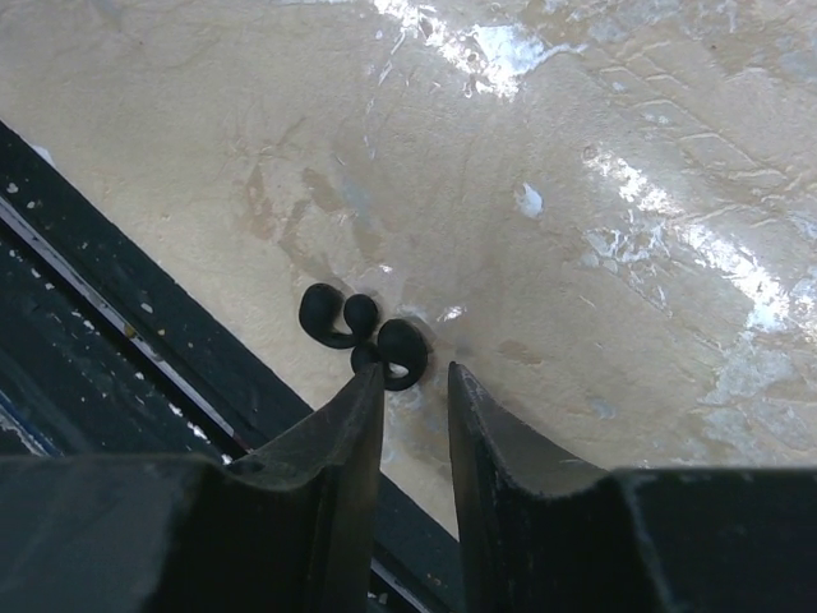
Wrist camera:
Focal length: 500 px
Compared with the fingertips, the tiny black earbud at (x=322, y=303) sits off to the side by three centimetres to the left.
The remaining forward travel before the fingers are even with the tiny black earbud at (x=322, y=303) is three centimetres.
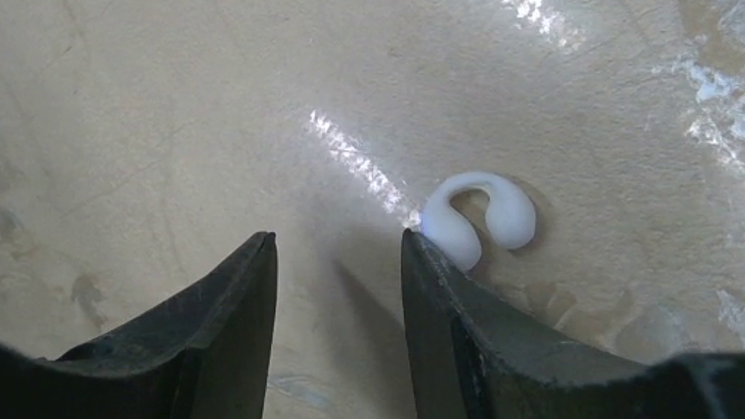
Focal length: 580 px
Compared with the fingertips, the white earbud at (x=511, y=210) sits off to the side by four centimetres to the right.
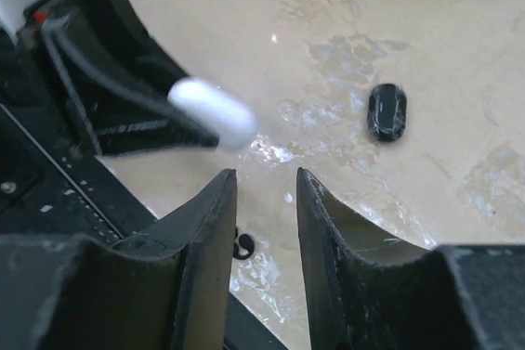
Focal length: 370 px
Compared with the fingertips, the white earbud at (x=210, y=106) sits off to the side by four centimetres to the left.
